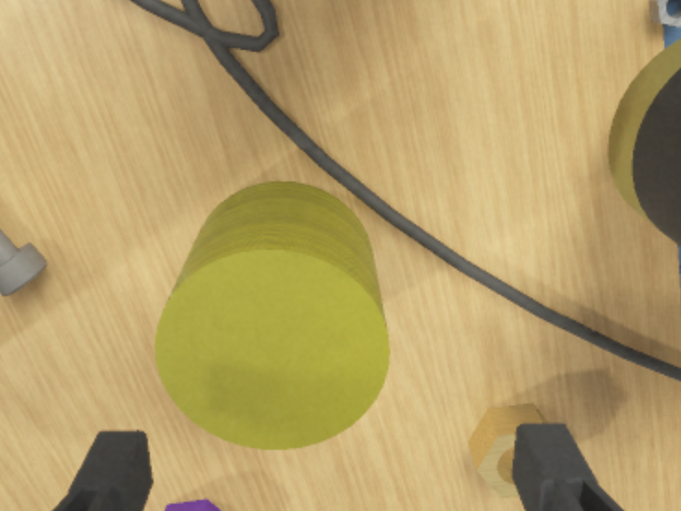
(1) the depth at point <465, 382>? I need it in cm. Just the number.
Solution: 21
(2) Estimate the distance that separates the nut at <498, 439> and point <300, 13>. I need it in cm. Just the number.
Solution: 14
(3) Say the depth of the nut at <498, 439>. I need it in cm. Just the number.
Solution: 20
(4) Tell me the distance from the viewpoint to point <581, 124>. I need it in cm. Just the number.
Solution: 18
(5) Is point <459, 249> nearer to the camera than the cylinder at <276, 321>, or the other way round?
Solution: cylinder at <276, 321>
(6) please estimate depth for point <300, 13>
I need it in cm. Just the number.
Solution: 16
